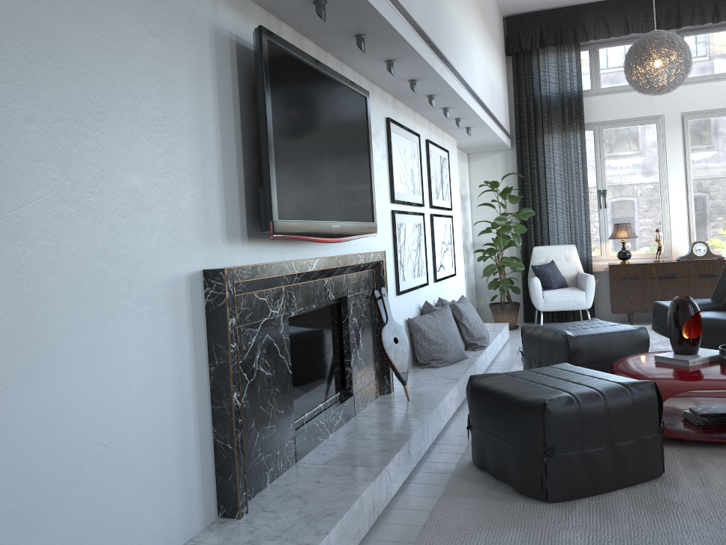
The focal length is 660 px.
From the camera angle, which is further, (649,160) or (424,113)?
(649,160)

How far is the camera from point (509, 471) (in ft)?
8.39

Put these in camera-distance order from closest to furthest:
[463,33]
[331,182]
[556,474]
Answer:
1. [556,474]
2. [331,182]
3. [463,33]

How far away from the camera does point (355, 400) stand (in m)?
3.19

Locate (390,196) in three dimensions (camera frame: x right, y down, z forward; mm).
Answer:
(167, -464, 4032)

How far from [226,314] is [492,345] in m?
3.41

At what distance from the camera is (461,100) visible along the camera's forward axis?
445 cm

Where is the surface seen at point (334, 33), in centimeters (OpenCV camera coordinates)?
(-13, -104, 286)

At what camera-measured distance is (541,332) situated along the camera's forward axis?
13.5 ft

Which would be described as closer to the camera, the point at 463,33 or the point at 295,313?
the point at 295,313

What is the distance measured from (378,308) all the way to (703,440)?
1.60 m

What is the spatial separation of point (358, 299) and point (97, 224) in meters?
1.80

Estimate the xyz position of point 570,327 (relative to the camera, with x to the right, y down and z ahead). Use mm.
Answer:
(1270, 336, 4079)

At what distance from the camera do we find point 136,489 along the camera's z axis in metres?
1.73

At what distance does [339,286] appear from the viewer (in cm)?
306

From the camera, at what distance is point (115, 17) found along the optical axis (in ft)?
5.58

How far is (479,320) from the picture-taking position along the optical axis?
493 cm

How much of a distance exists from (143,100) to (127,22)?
0.67 feet

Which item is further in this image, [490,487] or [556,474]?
[490,487]

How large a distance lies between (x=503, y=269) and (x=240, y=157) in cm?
479

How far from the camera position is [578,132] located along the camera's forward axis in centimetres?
687

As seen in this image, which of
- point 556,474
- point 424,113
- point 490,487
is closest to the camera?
point 556,474

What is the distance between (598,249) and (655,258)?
55 centimetres
